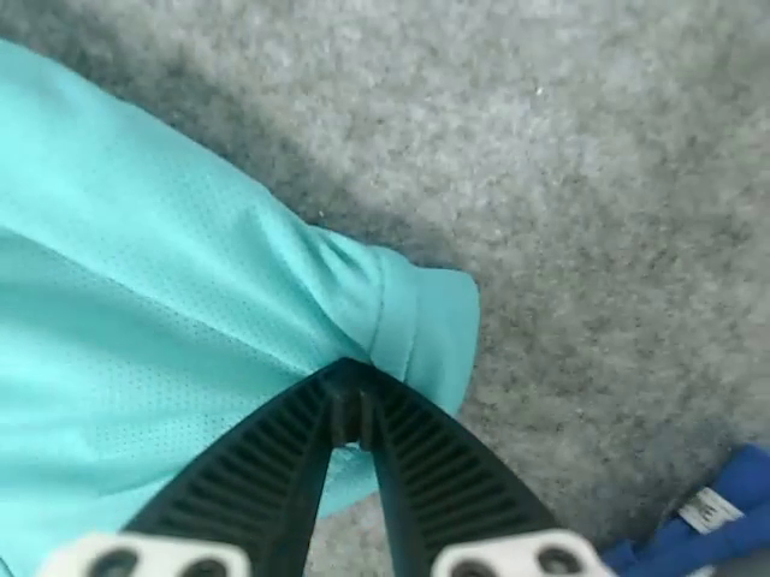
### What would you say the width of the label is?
~1.0 centimeters

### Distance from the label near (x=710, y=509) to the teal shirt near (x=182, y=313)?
~13.4 centimeters

